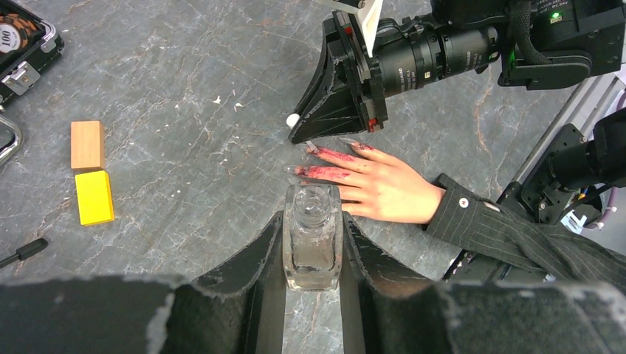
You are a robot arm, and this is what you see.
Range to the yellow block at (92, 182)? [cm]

roughly 30.9 centimetres

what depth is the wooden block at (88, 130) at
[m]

roughly 0.320 metres

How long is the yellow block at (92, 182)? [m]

roughly 0.050 metres

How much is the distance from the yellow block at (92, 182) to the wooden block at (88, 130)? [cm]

roughly 5.5 centimetres

